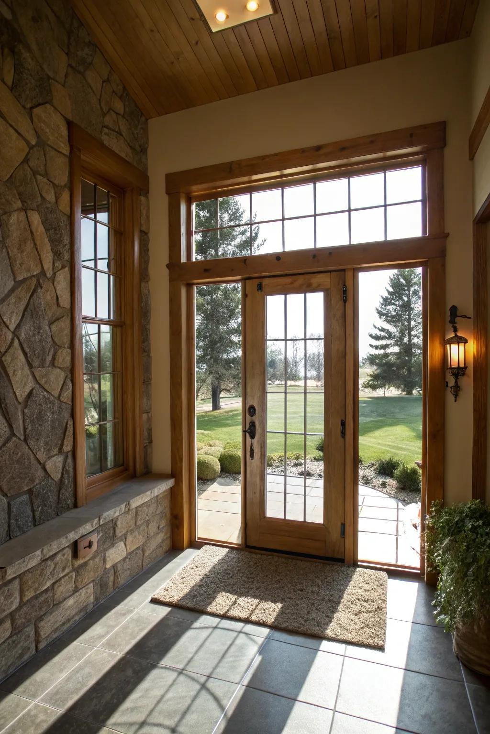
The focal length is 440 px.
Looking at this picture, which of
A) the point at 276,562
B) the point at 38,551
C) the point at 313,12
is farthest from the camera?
the point at 276,562

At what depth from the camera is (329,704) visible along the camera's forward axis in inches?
80.0

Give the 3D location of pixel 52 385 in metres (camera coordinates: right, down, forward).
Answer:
(-1.21, 0.12, 2.76)

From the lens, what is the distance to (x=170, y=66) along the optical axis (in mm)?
3348

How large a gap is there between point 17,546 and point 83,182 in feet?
8.27

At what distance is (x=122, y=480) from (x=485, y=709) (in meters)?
2.67

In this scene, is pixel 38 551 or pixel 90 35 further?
pixel 90 35

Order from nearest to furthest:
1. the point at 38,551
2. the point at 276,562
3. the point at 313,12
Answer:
the point at 38,551 → the point at 313,12 → the point at 276,562

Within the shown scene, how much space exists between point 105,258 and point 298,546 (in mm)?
2762

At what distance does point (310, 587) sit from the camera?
3.03m

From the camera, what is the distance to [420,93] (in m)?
3.04

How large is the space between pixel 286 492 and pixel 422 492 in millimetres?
1031

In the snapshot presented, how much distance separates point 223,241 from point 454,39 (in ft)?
6.90

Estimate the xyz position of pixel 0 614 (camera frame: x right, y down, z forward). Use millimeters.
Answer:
(-1201, 1215, 2146)

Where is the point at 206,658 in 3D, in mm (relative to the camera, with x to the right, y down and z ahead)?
(-210, 1569, 2354)

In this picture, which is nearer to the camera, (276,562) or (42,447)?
(42,447)

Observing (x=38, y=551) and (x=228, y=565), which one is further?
(x=228, y=565)

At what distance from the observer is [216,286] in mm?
4016

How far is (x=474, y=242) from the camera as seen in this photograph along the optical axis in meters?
2.87

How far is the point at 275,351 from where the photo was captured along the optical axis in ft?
11.7

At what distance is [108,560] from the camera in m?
2.96

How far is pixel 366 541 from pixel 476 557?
1374 mm

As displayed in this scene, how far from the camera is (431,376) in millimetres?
3021
